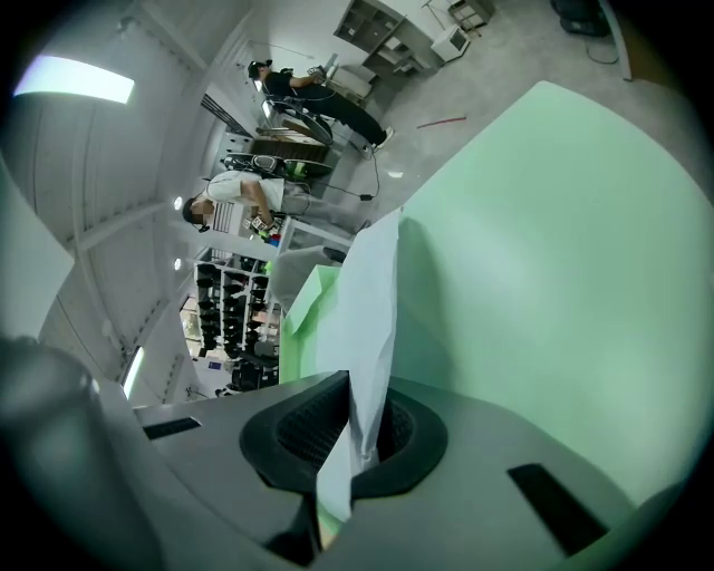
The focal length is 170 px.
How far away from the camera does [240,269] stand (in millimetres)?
2268

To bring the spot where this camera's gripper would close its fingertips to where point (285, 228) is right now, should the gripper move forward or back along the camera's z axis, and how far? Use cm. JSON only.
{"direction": "forward", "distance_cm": 106.9}

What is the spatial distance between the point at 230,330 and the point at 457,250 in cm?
342.6

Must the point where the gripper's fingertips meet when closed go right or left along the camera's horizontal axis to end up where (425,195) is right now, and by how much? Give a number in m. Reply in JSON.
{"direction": "right", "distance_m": 0.066}

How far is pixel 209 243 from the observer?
6.834 ft

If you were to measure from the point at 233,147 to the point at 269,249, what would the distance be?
20.205 feet

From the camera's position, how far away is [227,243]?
2.206 metres

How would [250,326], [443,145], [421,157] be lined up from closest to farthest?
1. [443,145]
2. [421,157]
3. [250,326]

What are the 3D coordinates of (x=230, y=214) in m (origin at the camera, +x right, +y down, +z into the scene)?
(-5.012, -2.895, 5.547)

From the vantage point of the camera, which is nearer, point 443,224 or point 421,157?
point 443,224

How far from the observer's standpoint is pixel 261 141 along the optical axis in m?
4.066

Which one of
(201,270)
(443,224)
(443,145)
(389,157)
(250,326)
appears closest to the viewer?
(443,224)

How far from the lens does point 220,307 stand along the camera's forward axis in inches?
87.69

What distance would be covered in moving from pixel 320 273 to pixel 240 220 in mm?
7783

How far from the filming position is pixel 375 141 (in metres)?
1.676

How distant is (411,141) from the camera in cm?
127.5

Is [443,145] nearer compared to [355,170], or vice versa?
[443,145]

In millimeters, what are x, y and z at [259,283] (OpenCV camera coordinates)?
(-1385, -45, 2238)

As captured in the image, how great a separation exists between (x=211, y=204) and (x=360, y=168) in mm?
1893

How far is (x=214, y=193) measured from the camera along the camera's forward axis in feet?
2.830

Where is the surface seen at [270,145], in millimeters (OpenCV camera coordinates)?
(-2631, -4374, 3983)

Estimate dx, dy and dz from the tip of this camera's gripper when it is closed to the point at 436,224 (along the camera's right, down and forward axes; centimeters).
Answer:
(6.7, -10.0, 0.8)

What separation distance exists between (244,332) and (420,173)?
3.318m

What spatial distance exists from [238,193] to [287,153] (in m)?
4.341

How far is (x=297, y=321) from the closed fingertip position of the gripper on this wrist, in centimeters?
21.0

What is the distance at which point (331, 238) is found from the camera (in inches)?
52.85
